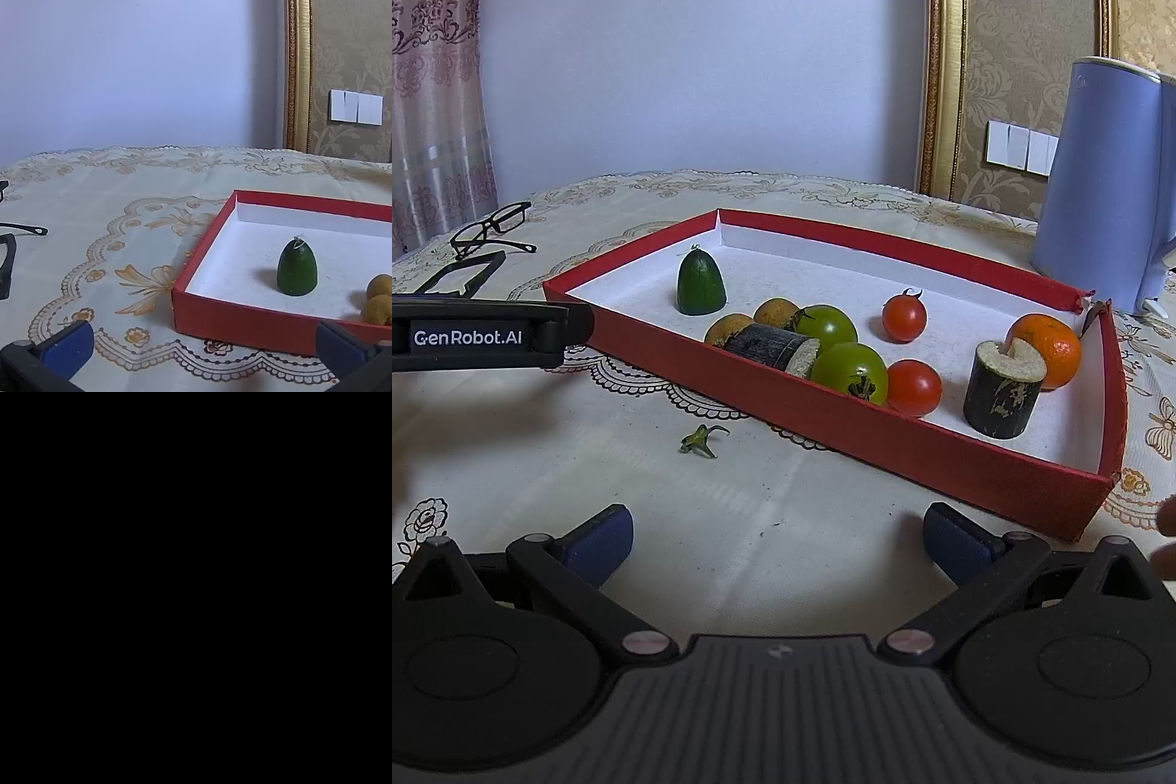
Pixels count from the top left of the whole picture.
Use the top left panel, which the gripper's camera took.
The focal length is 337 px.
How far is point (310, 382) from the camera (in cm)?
17.1
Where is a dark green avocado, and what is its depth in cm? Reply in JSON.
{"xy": [297, 271], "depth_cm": 23.3}
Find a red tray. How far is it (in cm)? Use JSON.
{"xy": [260, 325], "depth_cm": 18.4}
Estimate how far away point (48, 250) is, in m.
0.310
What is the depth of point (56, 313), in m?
0.224
